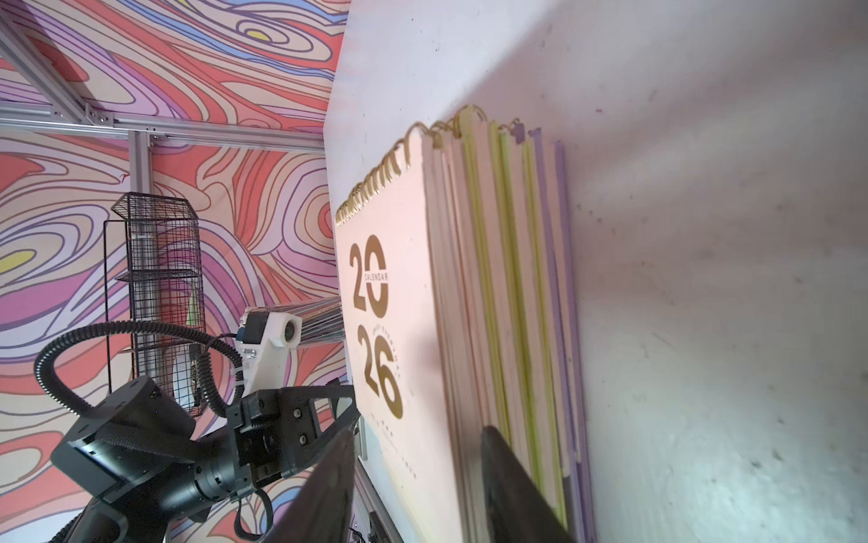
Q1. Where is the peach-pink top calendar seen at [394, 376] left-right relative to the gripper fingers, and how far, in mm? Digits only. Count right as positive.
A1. -13

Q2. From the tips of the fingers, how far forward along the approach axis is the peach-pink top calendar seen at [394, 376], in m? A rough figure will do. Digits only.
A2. 0.05

